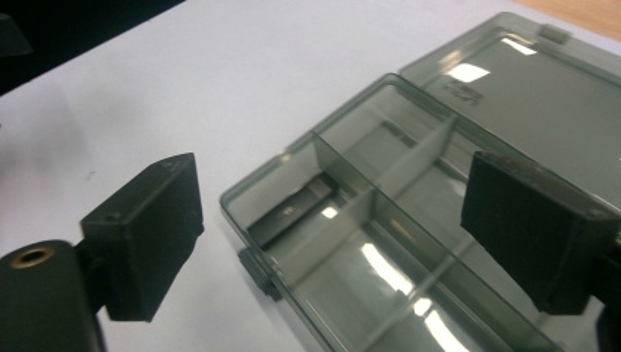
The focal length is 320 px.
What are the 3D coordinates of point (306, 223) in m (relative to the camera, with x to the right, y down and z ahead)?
(-0.002, 0.029, 0.193)

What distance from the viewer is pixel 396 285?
0.17m

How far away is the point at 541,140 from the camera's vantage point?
0.670 ft

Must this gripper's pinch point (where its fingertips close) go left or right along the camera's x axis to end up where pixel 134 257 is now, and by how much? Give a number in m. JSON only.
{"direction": "left", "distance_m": 0.046}

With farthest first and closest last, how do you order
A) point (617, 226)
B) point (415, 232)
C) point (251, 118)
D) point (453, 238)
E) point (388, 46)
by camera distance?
point (388, 46) → point (251, 118) → point (453, 238) → point (415, 232) → point (617, 226)

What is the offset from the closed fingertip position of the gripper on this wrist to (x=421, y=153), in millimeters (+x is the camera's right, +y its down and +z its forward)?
(52, -19, 61)

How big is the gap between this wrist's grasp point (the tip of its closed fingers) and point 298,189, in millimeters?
93

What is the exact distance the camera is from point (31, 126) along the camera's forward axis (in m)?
0.27

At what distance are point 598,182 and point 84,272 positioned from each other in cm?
24.6

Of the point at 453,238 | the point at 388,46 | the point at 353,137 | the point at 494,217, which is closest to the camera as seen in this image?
the point at 494,217

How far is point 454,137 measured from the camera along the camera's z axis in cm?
19.0

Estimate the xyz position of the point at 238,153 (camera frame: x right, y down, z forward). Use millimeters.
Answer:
(-52, -16, 231)

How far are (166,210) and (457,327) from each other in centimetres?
15.1

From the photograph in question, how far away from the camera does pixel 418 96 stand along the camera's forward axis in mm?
190

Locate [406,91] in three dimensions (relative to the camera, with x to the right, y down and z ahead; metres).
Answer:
(0.059, -0.052, 0.196)

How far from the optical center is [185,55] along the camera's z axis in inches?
11.77

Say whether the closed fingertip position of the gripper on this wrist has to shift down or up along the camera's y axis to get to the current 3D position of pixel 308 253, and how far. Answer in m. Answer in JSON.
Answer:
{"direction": "down", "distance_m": 0.032}

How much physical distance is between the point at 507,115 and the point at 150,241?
23.1 centimetres

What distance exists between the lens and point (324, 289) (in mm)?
175

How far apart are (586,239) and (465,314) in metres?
0.11

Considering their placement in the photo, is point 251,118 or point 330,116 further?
point 251,118

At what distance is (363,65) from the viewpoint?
0.854 feet

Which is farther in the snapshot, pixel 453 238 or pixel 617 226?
pixel 453 238

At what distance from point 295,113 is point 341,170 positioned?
0.269 feet

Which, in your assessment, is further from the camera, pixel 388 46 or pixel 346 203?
pixel 388 46

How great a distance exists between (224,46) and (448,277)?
0.27 m

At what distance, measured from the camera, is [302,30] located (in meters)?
0.30
